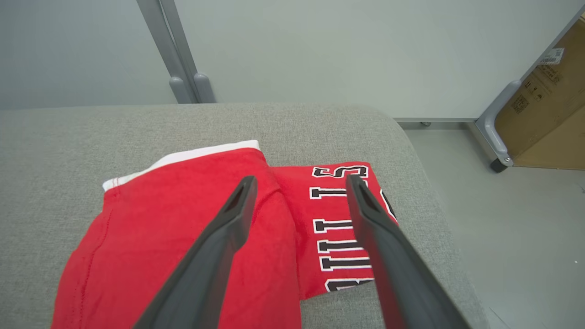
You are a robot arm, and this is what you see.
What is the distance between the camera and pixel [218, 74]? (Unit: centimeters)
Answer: 56.2 centimeters
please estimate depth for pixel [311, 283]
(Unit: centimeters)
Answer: 17.9 centimeters
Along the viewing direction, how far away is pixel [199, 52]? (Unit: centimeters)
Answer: 51.3 centimeters
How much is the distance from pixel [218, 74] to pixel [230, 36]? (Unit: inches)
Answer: 4.1 inches
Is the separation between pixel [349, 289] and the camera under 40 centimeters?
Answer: yes
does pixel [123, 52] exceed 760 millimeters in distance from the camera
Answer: no
